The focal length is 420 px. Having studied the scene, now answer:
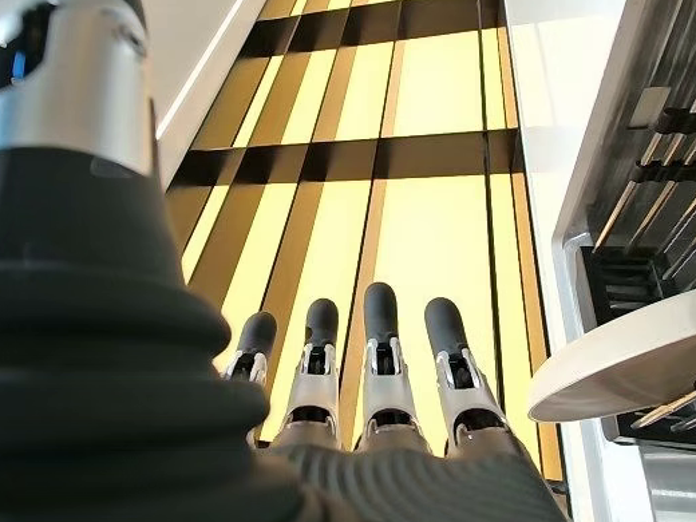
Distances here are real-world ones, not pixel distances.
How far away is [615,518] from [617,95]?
0.40 metres

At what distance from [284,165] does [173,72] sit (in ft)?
1.11

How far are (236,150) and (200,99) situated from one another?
199mm

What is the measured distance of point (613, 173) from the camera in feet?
1.47

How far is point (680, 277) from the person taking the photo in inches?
18.05

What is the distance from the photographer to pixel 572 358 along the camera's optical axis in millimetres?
240

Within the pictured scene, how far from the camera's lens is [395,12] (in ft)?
4.12

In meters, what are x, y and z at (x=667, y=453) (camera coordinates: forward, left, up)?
(0.438, -0.311, -0.186)

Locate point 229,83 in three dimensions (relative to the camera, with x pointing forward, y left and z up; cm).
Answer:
(120.3, 34.8, 52.1)

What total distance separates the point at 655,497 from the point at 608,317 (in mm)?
169

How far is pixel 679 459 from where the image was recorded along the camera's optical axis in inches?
17.09

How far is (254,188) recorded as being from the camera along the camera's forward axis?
3.341ft

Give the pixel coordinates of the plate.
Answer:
(691, 344)

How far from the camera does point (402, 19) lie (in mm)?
1255

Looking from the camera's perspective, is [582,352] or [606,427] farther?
[606,427]

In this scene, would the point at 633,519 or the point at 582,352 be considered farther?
the point at 633,519

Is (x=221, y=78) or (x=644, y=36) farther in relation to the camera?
(x=221, y=78)

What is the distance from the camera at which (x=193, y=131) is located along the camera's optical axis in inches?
40.88
